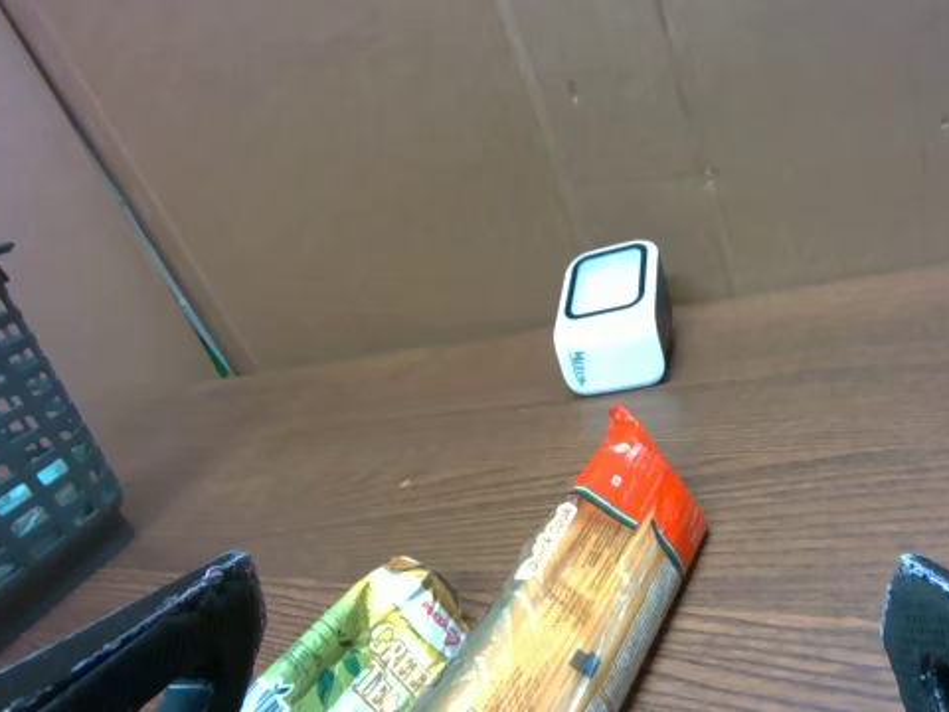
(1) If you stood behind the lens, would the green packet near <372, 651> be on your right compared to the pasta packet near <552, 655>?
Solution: No.
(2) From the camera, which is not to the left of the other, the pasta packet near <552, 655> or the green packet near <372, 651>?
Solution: The pasta packet.
